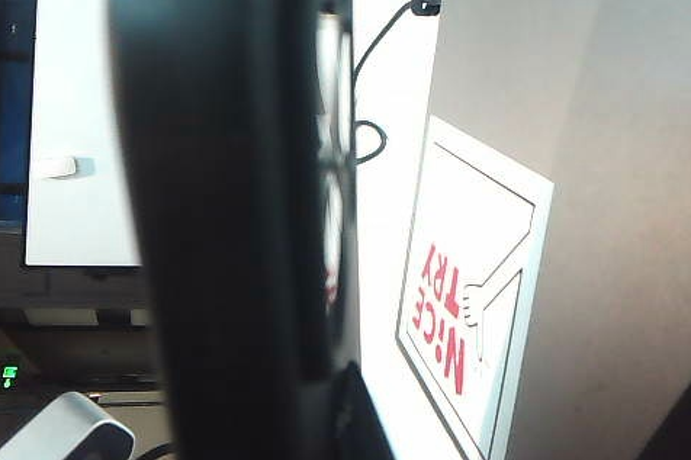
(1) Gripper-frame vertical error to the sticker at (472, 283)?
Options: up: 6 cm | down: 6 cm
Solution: down: 6 cm
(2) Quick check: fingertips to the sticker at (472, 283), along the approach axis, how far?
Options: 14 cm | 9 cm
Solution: 9 cm
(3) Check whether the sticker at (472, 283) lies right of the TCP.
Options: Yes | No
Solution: Yes
